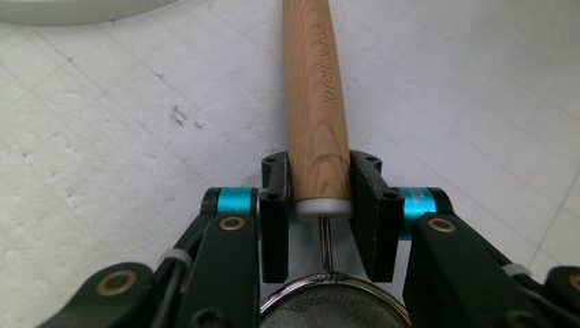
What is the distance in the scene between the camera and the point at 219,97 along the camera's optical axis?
0.12 metres

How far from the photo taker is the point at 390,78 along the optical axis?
129mm

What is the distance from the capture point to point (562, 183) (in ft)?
0.38

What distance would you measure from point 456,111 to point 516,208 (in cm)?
4.4

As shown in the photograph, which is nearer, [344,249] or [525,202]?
[344,249]

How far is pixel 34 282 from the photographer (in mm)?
101

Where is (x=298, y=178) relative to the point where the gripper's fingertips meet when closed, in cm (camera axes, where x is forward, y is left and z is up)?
(-2.5, 0.7, 0.3)

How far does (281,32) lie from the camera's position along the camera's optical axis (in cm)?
13.5

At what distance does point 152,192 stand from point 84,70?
65mm

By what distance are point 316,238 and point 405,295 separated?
0.03 meters

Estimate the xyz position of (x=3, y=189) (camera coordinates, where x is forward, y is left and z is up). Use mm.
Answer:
(110, 107, -9)

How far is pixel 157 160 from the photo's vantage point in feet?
0.38

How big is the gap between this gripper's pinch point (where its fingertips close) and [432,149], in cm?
5.0

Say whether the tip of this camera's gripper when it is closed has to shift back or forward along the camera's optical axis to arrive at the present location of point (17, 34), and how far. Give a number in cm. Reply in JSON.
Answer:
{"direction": "forward", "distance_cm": 1.8}

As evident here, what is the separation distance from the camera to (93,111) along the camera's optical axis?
0.397 feet

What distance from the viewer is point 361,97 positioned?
0.13 m

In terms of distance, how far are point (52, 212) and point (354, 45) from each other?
0.14 metres

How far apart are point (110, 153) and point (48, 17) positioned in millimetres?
72

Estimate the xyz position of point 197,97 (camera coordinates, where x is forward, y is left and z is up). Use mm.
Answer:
(124, 39, 28)

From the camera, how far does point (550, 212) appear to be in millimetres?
113

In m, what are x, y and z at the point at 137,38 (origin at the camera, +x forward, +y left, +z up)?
(0.133, 0.069, 0.056)

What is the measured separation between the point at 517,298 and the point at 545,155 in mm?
101

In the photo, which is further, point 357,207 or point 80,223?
point 80,223

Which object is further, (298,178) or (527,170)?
(527,170)

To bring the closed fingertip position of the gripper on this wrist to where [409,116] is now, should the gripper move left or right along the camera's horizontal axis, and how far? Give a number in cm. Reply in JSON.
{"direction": "right", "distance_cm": 4.0}
